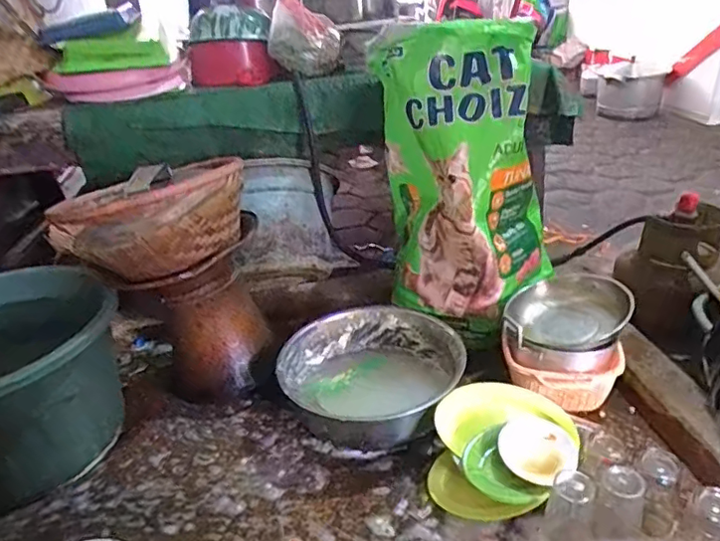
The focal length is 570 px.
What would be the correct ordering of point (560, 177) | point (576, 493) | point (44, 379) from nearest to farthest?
point (576, 493) < point (44, 379) < point (560, 177)

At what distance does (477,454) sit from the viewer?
0.956 metres

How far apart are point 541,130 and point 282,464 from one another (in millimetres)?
1067

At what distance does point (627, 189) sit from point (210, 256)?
5.992 ft

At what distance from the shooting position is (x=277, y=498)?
102.9 cm

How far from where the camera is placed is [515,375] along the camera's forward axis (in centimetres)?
111.4

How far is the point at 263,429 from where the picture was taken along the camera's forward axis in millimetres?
1200

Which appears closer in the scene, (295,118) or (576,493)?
(576,493)

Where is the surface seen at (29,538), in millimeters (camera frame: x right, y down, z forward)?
(-579, 469, 996)

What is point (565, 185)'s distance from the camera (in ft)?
7.690

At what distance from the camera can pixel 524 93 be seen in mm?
1105

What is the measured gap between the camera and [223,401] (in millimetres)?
1239

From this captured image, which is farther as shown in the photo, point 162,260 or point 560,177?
point 560,177

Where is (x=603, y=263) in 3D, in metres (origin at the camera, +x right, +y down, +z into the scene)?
(0.745, -0.023, 1.741)

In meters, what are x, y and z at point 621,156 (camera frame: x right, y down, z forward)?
(1.190, -0.519, 2.590)

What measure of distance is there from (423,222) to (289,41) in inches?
22.55

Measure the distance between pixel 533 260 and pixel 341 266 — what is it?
0.625 m

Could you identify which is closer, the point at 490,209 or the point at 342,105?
the point at 490,209

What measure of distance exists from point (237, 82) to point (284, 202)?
1.079ft

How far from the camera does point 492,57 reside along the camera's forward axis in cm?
110.9

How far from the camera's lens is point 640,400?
112.3cm

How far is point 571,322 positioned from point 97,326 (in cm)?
91.0

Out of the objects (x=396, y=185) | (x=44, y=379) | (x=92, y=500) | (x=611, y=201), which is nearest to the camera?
(x=44, y=379)
